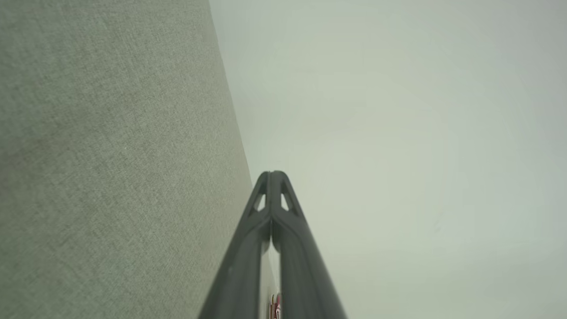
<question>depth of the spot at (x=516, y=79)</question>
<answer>49.1 cm</answer>
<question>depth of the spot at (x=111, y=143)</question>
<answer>13.2 cm</answer>
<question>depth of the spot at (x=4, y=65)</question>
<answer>8.3 cm</answer>
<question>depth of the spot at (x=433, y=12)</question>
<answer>44.9 cm</answer>
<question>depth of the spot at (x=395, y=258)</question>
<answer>74.5 cm</answer>
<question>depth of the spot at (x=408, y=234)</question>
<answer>70.4 cm</answer>
